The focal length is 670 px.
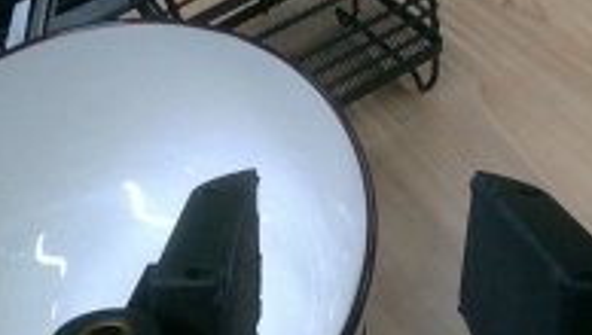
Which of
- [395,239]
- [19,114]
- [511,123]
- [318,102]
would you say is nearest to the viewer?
[318,102]

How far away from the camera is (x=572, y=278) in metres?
0.07

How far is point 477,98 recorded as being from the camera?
0.29 metres

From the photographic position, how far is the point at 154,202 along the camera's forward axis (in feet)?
0.60

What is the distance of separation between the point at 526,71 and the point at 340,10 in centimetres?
9.3

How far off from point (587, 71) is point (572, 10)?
4.2 cm

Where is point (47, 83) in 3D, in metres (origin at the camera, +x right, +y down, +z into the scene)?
(-0.062, -0.021, 0.166)

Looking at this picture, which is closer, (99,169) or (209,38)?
(209,38)

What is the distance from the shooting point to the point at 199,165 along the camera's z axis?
0.578ft

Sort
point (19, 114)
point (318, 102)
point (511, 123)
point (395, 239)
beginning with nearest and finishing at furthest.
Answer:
point (318, 102) → point (19, 114) → point (395, 239) → point (511, 123)

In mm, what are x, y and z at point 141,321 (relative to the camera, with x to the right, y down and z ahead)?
(-17, 17, 71)

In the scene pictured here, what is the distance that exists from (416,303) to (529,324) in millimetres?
160

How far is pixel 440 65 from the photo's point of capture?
0.31 meters

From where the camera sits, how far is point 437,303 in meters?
0.23

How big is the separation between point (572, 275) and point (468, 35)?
0.26 metres

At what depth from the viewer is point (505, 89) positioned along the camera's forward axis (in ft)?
0.96

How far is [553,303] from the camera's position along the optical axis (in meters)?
0.07

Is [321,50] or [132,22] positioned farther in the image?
[321,50]

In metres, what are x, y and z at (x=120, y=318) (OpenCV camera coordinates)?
(-0.019, 0.017, 0.072)

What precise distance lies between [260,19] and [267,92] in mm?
187

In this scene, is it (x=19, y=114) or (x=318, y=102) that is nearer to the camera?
(x=318, y=102)

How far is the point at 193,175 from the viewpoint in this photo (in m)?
0.18

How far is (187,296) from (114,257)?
0.385 ft
